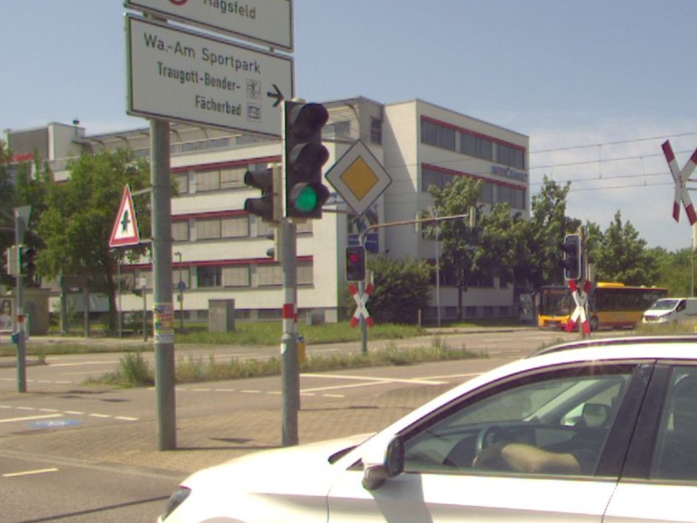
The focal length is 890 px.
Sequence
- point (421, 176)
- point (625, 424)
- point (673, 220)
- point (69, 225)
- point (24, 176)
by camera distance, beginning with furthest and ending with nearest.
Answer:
point (24, 176)
point (421, 176)
point (69, 225)
point (673, 220)
point (625, 424)

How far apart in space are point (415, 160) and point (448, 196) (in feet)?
11.4

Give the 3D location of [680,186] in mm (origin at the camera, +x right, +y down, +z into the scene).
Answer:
(5148, -1134, 13233)

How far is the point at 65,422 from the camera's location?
13957 mm

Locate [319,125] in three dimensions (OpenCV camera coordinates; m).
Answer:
(-0.26, -1.30, 9.06)

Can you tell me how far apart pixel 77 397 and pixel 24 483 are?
30.5 ft

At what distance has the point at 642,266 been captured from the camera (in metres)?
70.2

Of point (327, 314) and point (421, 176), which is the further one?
point (421, 176)

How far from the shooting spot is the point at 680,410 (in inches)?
105

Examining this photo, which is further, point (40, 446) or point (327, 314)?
point (327, 314)

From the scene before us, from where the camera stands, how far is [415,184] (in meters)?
61.5

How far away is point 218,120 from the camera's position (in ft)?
36.6

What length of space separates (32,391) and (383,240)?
140ft

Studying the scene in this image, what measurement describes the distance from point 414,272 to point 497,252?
19.4ft

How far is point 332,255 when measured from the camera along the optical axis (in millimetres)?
56946

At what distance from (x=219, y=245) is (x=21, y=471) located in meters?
53.3

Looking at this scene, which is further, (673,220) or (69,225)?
(69,225)

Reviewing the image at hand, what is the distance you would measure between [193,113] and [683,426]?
896cm

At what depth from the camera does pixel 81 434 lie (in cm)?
1236

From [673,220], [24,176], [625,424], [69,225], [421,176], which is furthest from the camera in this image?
[24,176]

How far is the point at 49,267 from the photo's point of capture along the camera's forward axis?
54.0 meters

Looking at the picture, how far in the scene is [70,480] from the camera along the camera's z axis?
350 inches

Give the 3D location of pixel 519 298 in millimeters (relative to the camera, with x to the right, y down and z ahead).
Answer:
(11912, 2421, 60351)
